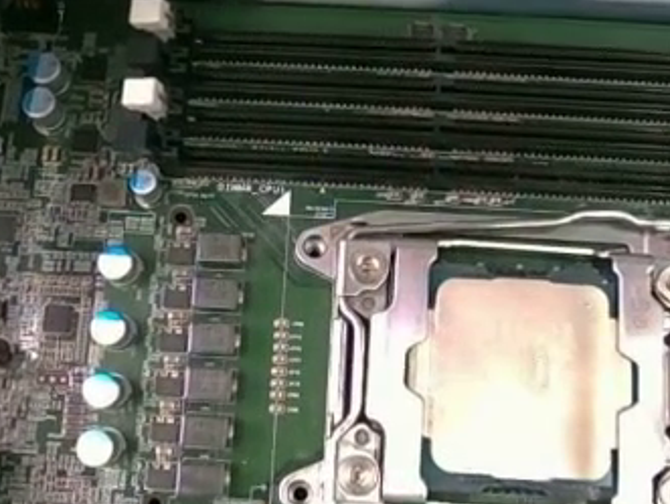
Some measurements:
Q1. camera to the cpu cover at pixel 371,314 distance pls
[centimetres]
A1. 18.2

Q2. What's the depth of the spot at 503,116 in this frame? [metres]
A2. 0.197

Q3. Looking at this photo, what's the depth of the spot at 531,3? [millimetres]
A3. 202

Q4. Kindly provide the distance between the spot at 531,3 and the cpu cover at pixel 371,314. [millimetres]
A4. 88

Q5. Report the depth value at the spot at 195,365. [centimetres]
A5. 18.0

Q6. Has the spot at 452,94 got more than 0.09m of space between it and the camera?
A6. Yes

